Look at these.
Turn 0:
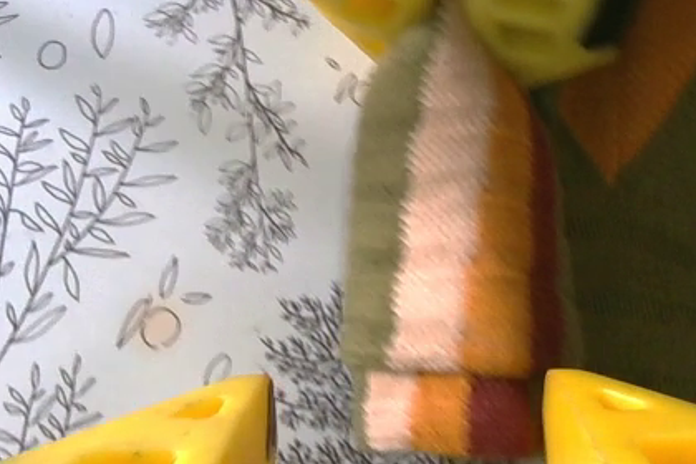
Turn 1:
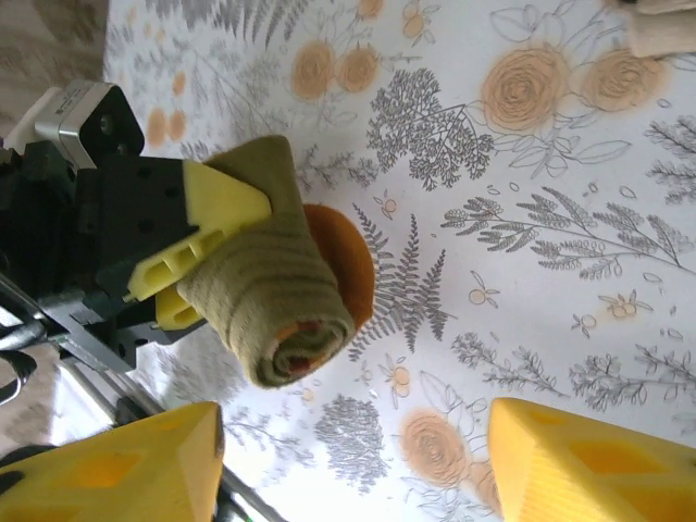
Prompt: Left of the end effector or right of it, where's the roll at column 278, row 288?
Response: Left

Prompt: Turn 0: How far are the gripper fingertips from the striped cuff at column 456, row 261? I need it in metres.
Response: 0.022 m

